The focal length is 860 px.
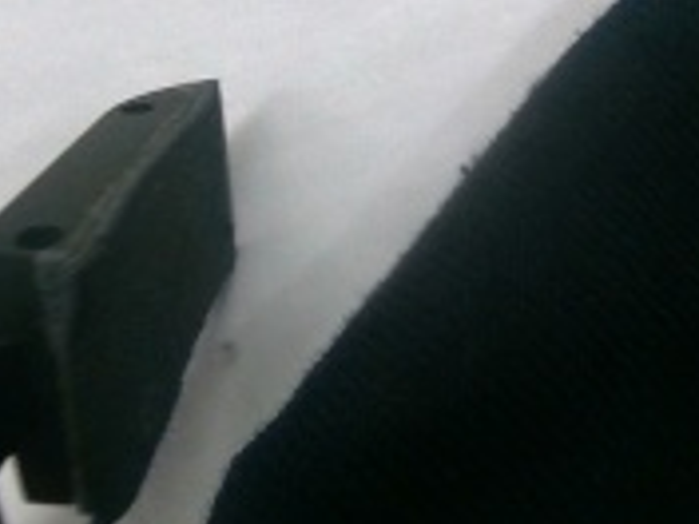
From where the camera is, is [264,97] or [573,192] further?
[264,97]

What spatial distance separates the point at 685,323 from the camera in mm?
95

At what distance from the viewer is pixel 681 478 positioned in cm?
9.6

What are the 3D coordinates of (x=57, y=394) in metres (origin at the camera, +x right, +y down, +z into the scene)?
(-0.023, 0.011, 0.075)

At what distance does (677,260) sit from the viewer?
0.094 metres

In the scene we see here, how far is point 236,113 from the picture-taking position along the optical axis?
0.377 feet

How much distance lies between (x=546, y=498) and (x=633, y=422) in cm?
1.3

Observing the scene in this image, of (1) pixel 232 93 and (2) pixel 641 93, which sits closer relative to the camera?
(2) pixel 641 93

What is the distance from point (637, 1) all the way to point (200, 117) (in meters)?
0.052

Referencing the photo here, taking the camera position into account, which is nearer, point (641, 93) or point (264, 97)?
point (641, 93)

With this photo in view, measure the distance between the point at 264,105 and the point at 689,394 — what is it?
65 millimetres

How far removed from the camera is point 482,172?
9.8cm

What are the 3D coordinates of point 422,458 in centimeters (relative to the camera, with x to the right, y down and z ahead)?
(0.8, 2.1, 9.4)

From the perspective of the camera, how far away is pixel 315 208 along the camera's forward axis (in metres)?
0.113

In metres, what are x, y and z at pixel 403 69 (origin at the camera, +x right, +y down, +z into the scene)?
(0.007, -0.026, 0.114)

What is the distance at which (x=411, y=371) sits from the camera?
0.309ft

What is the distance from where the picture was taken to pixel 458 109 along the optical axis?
0.113m

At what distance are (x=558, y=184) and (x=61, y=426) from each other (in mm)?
55

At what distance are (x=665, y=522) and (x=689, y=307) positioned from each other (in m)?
0.025

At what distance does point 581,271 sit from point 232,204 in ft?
0.150

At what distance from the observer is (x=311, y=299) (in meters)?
0.106
